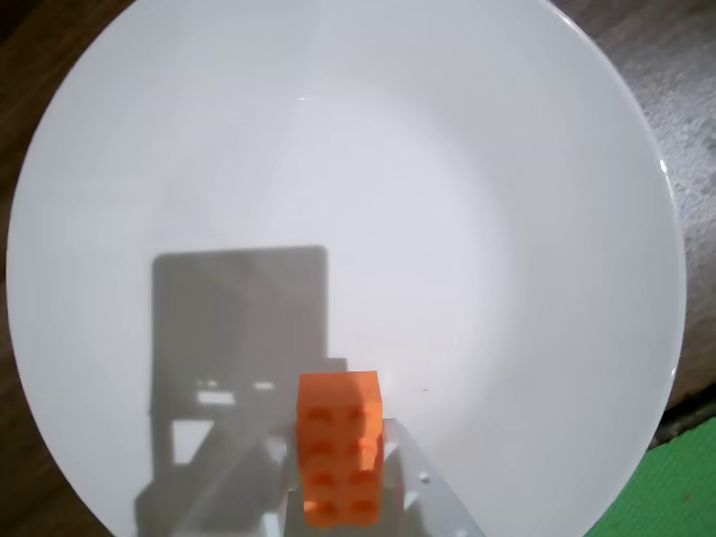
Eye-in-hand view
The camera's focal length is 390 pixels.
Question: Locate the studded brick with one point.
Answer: (341, 448)

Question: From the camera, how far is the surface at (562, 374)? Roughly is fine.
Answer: 0.10 meters

